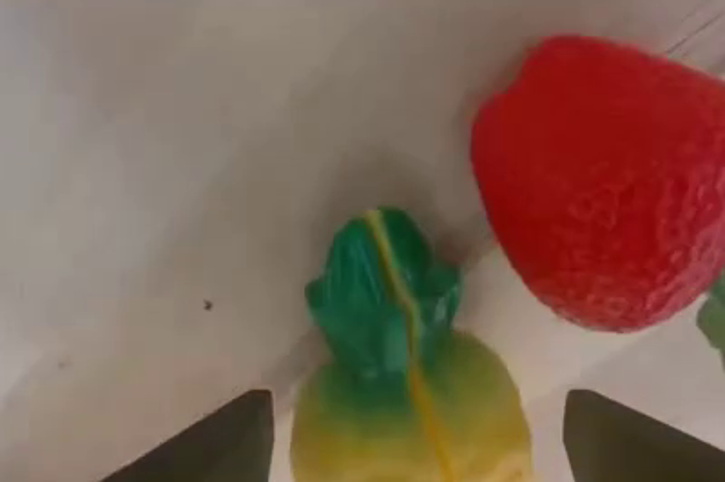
- If a pan meant to centre the red strawberry near (x=624, y=153) went the wrong way, which edge of the view would the red strawberry near (x=624, y=153) drift toward, right or left?
= right
- If the image is revealed gradually from the bottom up, which of the toy pineapple or the red strawberry near (x=624, y=153) appears last?
= the red strawberry
- In a mirrored copy of this image, which would be further right, the red strawberry near (x=624, y=153) or the toy pineapple?
= the toy pineapple
